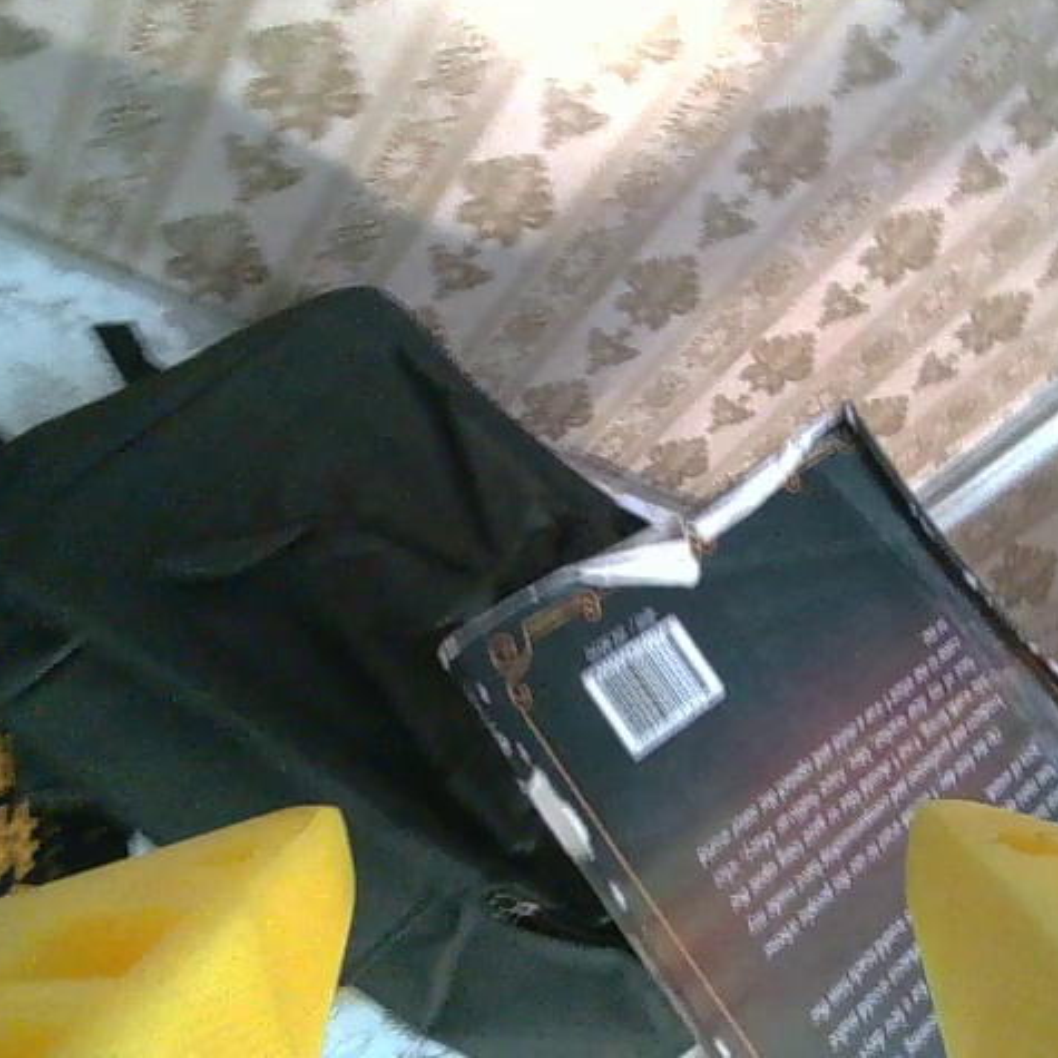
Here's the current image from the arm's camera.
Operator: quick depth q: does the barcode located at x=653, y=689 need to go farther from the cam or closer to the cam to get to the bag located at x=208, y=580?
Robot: farther
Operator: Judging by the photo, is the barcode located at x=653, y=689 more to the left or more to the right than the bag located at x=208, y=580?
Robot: right
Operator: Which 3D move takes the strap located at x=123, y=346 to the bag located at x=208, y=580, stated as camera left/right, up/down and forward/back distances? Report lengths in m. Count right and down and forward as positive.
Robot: +0.138, +0.124, -0.188
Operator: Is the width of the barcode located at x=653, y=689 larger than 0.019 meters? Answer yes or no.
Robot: Yes.
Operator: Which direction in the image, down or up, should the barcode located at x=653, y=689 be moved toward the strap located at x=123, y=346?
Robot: up
